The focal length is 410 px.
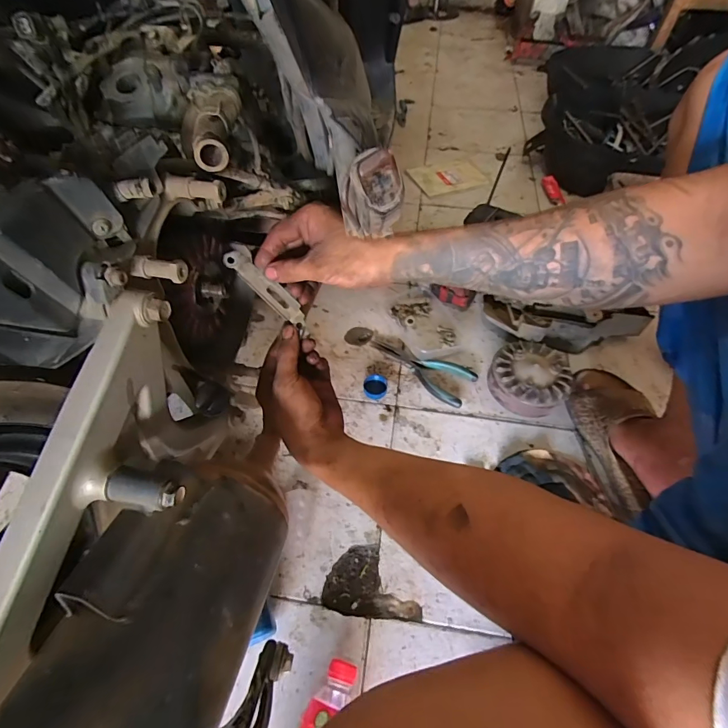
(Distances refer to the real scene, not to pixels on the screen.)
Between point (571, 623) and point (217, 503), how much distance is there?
0.220 meters

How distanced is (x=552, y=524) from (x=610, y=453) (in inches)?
18.05

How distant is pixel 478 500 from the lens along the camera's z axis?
254mm

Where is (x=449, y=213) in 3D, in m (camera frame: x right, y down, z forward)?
(0.217, -0.384, 1.040)

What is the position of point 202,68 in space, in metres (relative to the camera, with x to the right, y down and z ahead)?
(-0.153, -0.279, 0.386)

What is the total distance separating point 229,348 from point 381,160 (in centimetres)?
30.3

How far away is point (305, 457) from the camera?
370mm

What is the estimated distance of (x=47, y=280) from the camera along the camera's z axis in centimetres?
22.7

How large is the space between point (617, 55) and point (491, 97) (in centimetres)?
44.8

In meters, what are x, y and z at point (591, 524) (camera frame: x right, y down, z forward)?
(0.125, 0.088, 0.223)

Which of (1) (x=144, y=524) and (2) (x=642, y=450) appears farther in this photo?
(2) (x=642, y=450)

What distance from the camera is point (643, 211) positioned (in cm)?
29.7

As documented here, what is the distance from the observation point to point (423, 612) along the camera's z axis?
1.665 ft

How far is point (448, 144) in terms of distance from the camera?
1.304 metres

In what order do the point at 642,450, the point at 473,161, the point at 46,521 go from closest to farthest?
the point at 46,521 < the point at 642,450 < the point at 473,161

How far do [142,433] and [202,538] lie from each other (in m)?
0.098

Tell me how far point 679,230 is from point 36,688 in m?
0.471

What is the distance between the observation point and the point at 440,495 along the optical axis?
269 millimetres

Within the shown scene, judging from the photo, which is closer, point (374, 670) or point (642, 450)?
point (374, 670)

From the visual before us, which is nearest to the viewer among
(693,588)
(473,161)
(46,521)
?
(693,588)

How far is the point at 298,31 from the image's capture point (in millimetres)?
196

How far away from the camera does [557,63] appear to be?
1.391 m

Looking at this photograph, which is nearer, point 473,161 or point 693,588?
point 693,588
